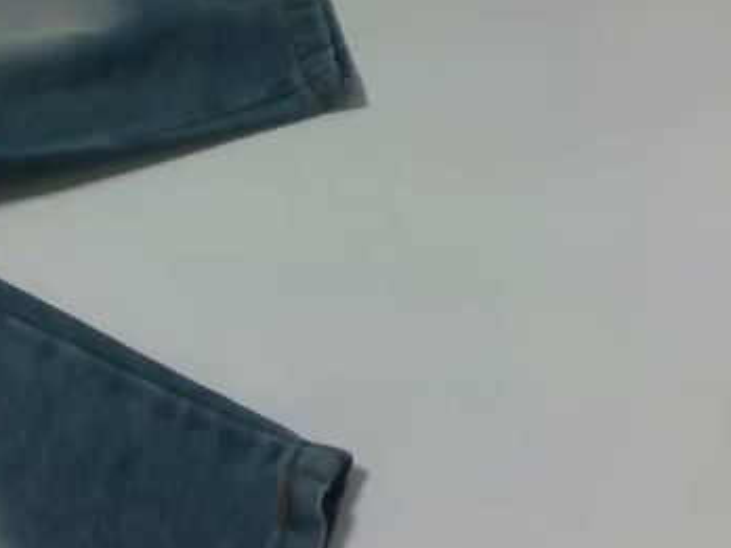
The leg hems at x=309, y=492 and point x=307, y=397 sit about 4.0 centimetres from each other.
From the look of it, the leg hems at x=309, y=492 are 41.7 centimetres from the camera.
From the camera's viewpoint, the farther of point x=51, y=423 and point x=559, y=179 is point x=559, y=179.
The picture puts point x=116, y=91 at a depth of 53.9 centimetres.
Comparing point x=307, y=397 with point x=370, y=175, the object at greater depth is point x=370, y=175.
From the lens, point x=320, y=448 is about 42.9 centimetres away.
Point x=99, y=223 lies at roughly 49.3 centimetres from the camera.
